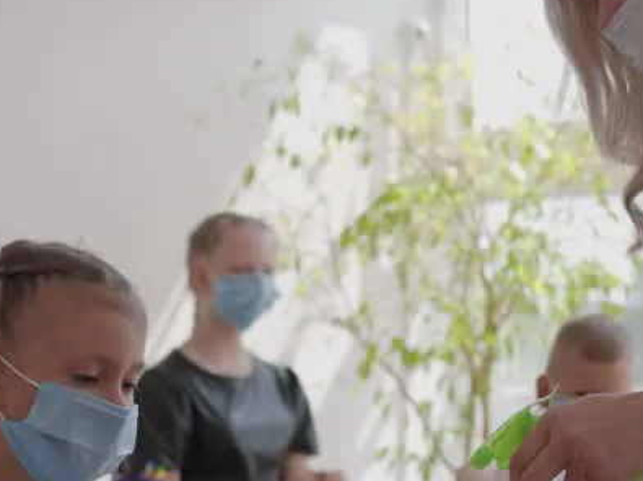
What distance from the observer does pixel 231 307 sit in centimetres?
513

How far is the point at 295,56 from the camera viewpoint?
6.28m

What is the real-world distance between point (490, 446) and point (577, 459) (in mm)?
158

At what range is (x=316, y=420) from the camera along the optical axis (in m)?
6.33

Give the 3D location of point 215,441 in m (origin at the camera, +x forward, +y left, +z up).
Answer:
(5.02, 0.26, -0.49)

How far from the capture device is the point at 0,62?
221 inches

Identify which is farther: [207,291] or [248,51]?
[248,51]

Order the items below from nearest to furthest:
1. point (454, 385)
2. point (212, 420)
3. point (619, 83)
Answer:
point (619, 83) < point (212, 420) < point (454, 385)

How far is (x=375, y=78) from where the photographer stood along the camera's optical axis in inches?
254

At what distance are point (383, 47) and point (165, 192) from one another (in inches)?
38.2

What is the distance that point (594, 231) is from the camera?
5.90m

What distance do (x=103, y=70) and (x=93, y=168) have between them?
276 mm

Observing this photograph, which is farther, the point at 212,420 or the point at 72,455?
the point at 212,420

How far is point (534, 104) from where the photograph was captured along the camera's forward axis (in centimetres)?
622

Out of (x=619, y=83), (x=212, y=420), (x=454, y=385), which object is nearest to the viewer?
(x=619, y=83)

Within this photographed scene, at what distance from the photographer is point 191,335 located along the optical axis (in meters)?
5.46

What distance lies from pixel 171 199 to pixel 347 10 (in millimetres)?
904

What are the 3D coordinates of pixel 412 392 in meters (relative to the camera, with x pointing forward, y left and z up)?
(6.50, -0.29, -0.48)

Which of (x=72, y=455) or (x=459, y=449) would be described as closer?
(x=72, y=455)

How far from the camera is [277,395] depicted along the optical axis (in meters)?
5.21

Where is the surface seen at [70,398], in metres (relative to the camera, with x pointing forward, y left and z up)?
(2.25, 0.27, -0.17)

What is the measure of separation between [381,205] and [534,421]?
4159 mm

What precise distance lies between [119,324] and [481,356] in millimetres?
3649
